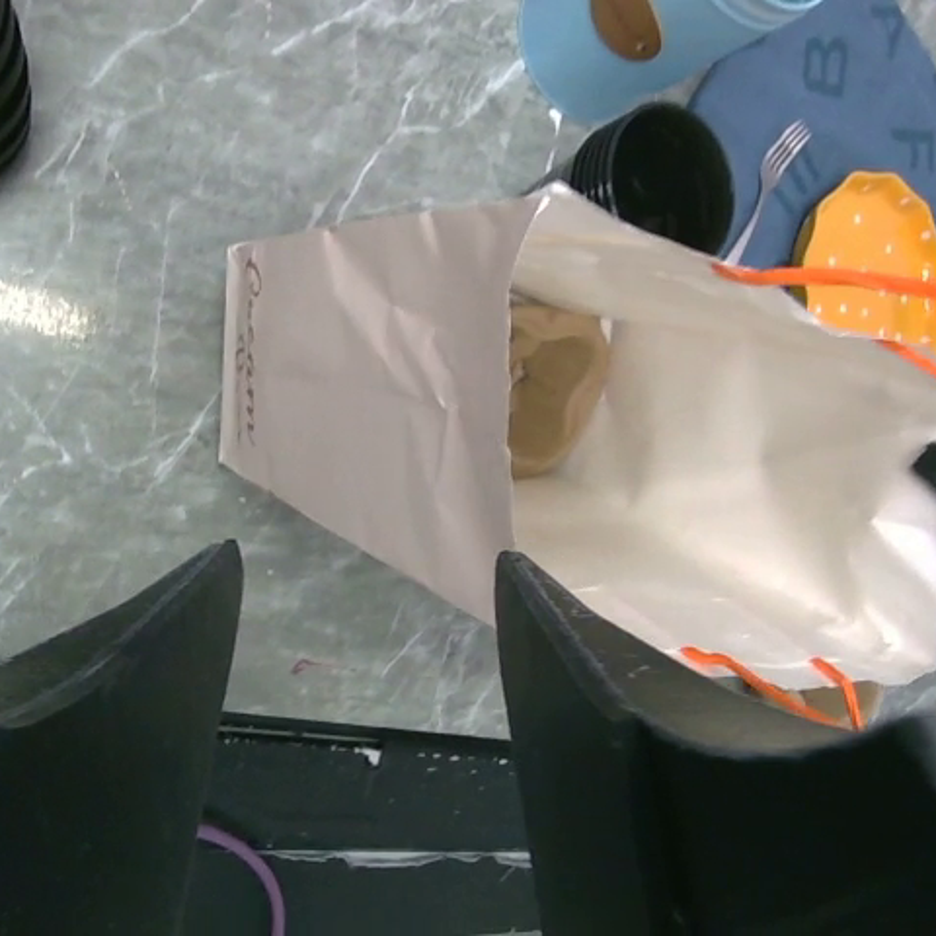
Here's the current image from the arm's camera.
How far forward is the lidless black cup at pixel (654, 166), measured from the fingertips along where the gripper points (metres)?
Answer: 0.328
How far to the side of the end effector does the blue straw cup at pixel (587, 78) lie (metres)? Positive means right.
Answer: 0.121
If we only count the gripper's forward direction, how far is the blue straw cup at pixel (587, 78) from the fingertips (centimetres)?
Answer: 41.6
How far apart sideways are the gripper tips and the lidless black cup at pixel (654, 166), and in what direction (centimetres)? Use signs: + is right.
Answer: 14.7
